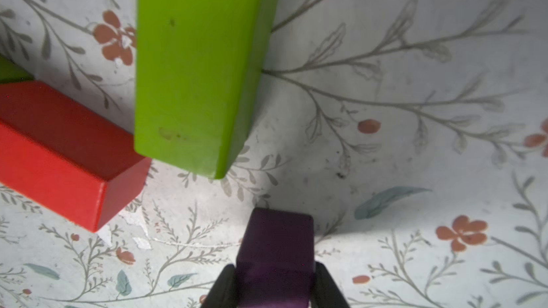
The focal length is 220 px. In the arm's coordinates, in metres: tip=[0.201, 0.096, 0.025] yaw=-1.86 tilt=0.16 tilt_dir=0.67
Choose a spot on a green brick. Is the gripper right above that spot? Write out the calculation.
Green brick: at (195, 58)
Spot straight below the gripper: (278, 276)
Error right in the picture ~ -0.020 m
Error up in the picture ~ 0.082 m
Picture right, in the arm's axes = (cos(yaw), sin(yaw)) = (cos(-1.86), sin(-1.86)) = (-0.285, -0.958)
Picture up, in the arm's axes = (-sin(yaw), cos(yaw)) = (0.958, -0.285)
Move = error right * picture right + error up * picture up = -0.020 * (-0.285, -0.958) + 0.082 * (0.958, -0.285) = (0.084, -0.004) m
New position = tip + move = (0.201, 0.096) + (0.084, -0.004) = (0.285, 0.092) m
Distance to move = sqrt(0.084**2 + (-0.004)**2) = 0.084 m
Lined up (within 0.02 m)? 0.084 >= 0.02, so no
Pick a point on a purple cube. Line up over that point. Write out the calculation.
Purple cube: at (274, 258)
Spot straight below the gripper: (278, 276)
Error right in the picture ~ 0.000 m
Error up in the picture ~ 0.018 m
Picture right, in the arm's axes = (cos(yaw), sin(yaw)) = (cos(-1.86), sin(-1.86)) = (-0.285, -0.958)
Picture up, in the arm's axes = (-sin(yaw), cos(yaw)) = (0.958, -0.285)
Move = error right * picture right + error up * picture up = 0.000 * (-0.285, -0.958) + 0.018 * (0.958, -0.285) = (0.017, -0.005) m
New position = tip + move = (0.201, 0.096) + (0.017, -0.005) = (0.218, 0.091) m
Distance to move = sqrt(0.017**2 + (-0.005)**2) = 0.018 m
Lined up already (within 0.02 m)? 0.018 < 0.02, so yes
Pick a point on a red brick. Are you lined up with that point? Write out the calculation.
Red brick: at (55, 155)
Spot straight below the gripper: (278, 276)
Error right in the picture ~ -0.079 m
Error up in the picture ~ 0.052 m
Picture right, in the arm's axes = (cos(yaw), sin(yaw)) = (cos(-1.86), sin(-1.86)) = (-0.285, -0.958)
Picture up, in the arm's axes = (-sin(yaw), cos(yaw)) = (0.958, -0.285)
Move = error right * picture right + error up * picture up = -0.079 * (-0.285, -0.958) + 0.052 * (0.958, -0.285) = (0.072, 0.061) m
New position = tip + move = (0.201, 0.096) + (0.072, 0.061) = (0.273, 0.157) m
Distance to move = sqrt(0.072**2 + 0.061**2) = 0.094 m
Lined up (within 0.02 m)? 0.094 >= 0.02, so no
